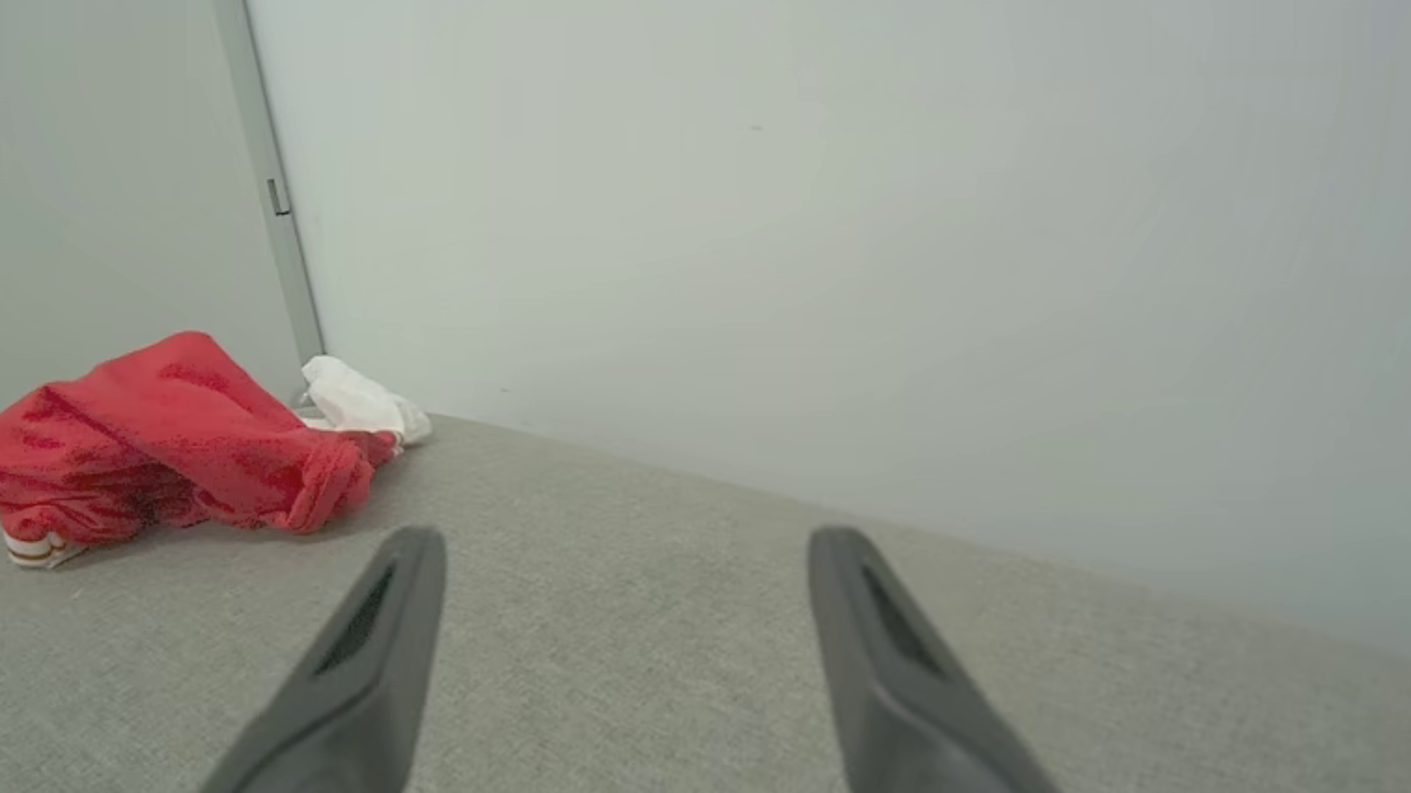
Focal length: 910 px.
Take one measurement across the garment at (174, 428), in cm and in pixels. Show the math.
Actual size ≈ 9.4 cm
Opposite edges: (163, 341), (187, 524)
Size in pixels = √((187 − 163)² + (524 − 341)²) = 185 px
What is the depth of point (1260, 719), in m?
0.282
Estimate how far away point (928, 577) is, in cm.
37.1
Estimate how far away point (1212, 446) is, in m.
0.487
